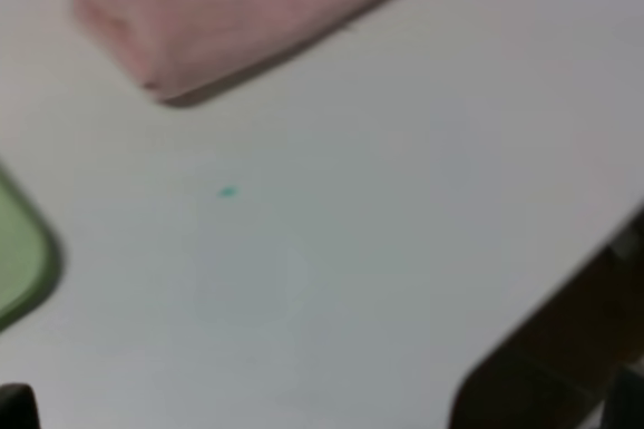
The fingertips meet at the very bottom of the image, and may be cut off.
Specify the displacement of the fingertips to the towel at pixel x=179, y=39, resolved along the gripper's left-right, up-down and forward-back axes.
Answer: Left by 64 mm; up by 41 mm; forward by 291 mm
